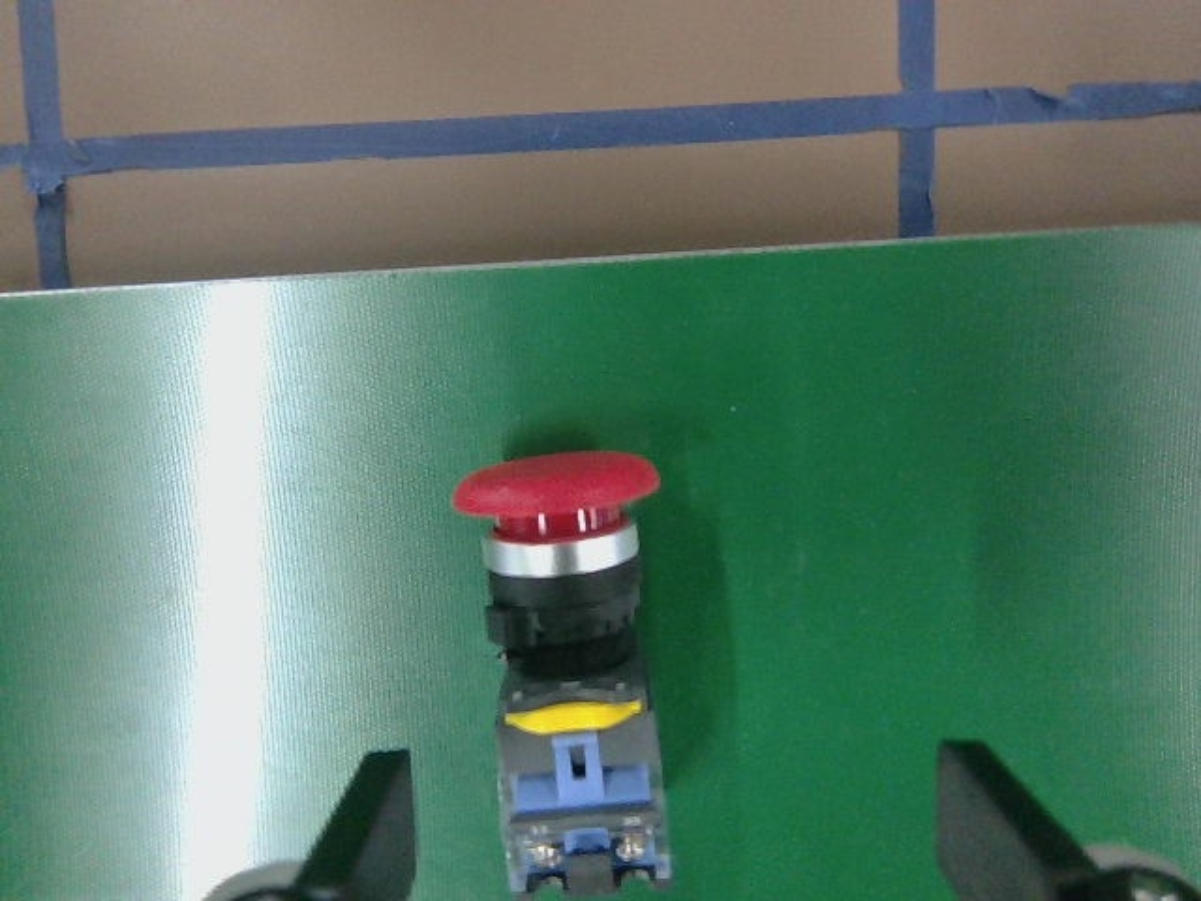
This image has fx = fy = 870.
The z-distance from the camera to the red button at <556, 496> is 16.4cm.
